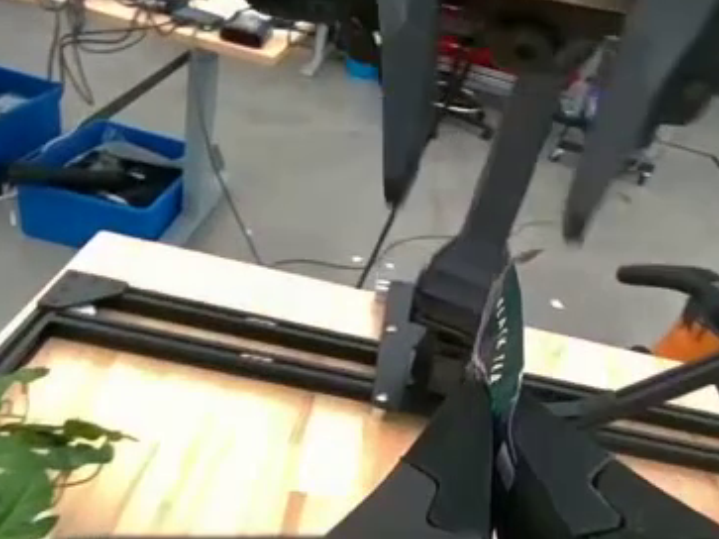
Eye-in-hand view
Input: the camera and point x=692, y=94 less than 10cm apart?
Output: no
Input: Camera-to-point x=325, y=106 range in cm?
Output: 381cm
Input: Work out how far point x=205, y=60 is from the camera's viewpoint. In cm, please.
Output: 207cm
Input: If I'm looking through this camera, how far away is point x=282, y=161 in cm?
Output: 307cm
